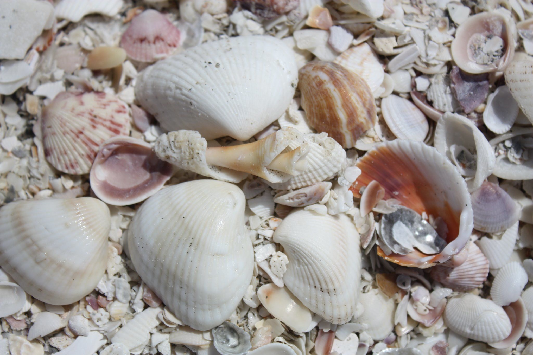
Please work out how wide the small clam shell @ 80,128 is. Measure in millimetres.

about 31 mm

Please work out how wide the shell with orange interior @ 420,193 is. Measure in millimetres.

about 43 mm

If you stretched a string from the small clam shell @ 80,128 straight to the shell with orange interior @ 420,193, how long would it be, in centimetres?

about 11.6 cm

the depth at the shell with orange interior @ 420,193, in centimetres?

about 17.3 cm

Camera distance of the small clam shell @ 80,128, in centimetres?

about 17.1 cm

